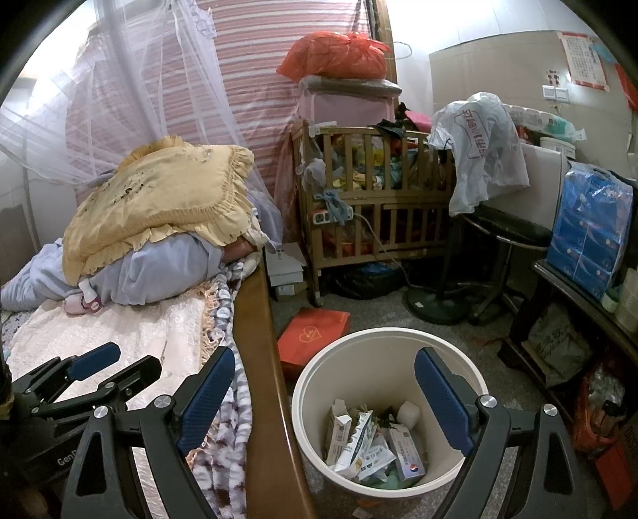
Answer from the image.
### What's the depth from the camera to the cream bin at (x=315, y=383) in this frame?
342mm.

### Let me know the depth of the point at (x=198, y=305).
451mm.

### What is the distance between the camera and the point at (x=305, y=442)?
237mm.

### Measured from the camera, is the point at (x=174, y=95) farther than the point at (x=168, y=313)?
Yes.

